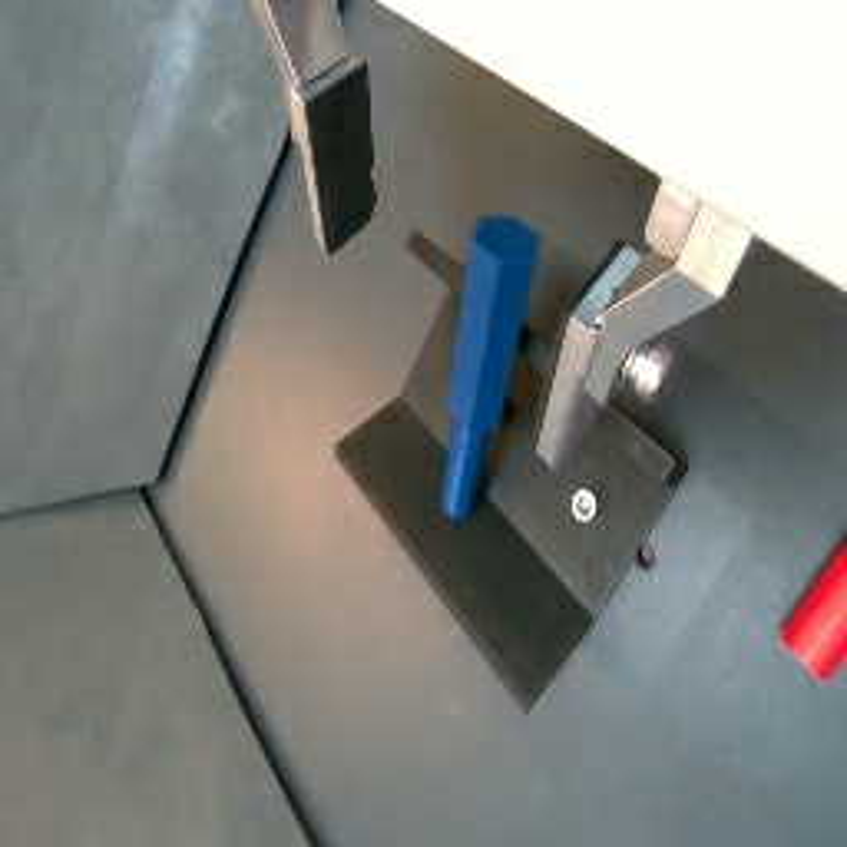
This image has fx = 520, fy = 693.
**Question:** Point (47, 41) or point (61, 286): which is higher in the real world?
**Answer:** point (47, 41)

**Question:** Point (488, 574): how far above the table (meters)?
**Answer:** 0.024m

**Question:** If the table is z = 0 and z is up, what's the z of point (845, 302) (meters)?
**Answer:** 0.000m

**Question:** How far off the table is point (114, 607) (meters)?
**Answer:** 0.036m

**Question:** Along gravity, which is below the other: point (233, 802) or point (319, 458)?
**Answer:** point (319, 458)

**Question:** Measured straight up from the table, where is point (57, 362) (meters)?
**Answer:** 0.063m

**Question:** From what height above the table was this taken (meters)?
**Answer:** 0.223m

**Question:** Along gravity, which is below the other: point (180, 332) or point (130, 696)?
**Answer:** point (180, 332)

